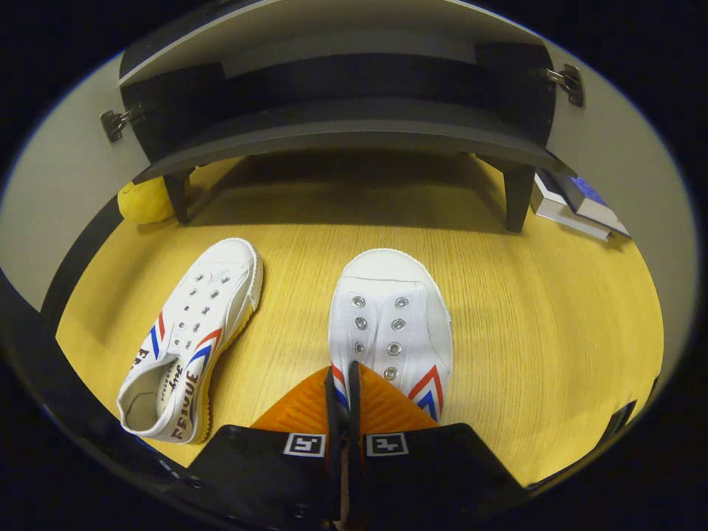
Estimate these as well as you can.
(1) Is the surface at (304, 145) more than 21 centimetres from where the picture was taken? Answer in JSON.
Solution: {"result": false}
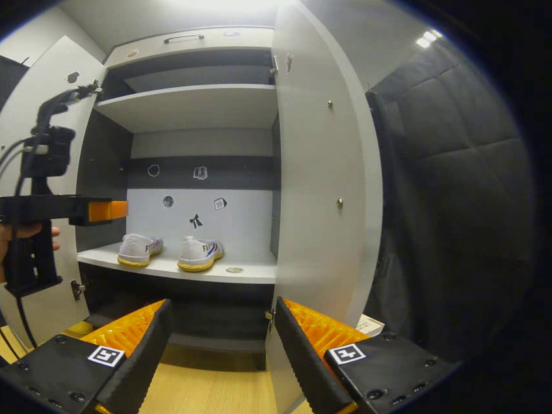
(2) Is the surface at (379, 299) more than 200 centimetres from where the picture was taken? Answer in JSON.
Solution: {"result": false}
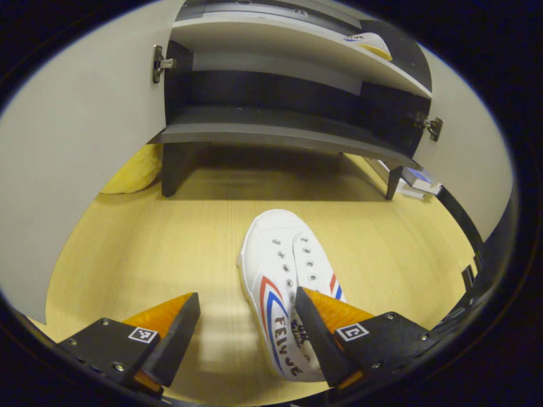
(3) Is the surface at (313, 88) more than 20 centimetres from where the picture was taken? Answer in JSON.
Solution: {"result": true}
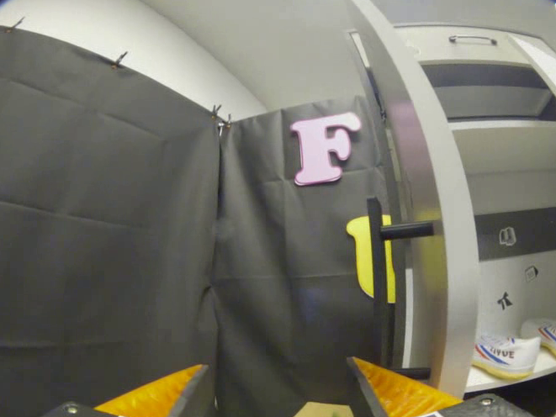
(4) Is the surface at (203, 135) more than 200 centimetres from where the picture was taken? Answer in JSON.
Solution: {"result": false}
